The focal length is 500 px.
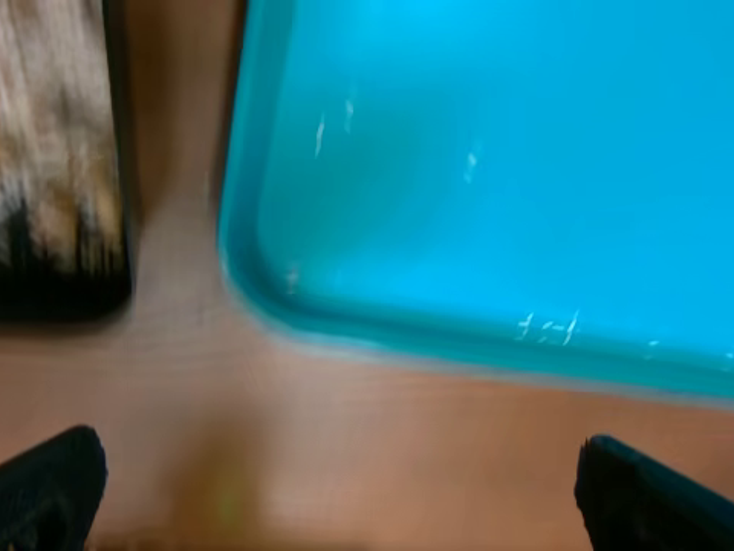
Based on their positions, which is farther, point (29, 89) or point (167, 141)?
point (167, 141)

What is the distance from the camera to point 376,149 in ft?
0.618

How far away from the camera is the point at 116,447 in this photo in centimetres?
25.0

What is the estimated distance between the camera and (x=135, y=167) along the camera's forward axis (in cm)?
17.9

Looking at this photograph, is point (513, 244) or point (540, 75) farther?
point (513, 244)

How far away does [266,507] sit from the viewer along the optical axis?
290mm

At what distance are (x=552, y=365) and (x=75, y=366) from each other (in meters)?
0.224

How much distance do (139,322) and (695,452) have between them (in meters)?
0.339

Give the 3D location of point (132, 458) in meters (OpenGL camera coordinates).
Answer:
(-0.124, -0.097, -0.255)

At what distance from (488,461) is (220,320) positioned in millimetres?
181

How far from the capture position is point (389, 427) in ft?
0.885

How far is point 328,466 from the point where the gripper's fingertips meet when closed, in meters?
0.199

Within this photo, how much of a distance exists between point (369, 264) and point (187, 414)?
0.400ft

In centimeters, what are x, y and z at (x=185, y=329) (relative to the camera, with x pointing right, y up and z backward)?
(-8.2, -2.4, -22.0)

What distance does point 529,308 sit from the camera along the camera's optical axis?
23.8cm

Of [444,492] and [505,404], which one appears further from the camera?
[444,492]

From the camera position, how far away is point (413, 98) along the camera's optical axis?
0.181 meters

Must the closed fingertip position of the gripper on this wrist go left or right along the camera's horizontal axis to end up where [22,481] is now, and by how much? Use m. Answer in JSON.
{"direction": "left", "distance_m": 0.044}

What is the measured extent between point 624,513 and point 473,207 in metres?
0.141

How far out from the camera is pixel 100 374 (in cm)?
22.5

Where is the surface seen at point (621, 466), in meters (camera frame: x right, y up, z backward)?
(0.042, -0.031, -0.083)

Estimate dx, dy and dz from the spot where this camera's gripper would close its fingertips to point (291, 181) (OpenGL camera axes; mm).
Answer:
(-23, 70, -95)

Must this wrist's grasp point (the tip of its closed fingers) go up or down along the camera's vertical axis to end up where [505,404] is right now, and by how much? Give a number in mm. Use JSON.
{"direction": "down", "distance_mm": 36}

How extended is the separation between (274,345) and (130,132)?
0.360 ft

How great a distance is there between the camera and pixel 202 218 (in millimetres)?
195

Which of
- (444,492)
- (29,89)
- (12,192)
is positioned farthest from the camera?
(444,492)

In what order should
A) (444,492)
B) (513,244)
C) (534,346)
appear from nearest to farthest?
(513,244) → (534,346) → (444,492)
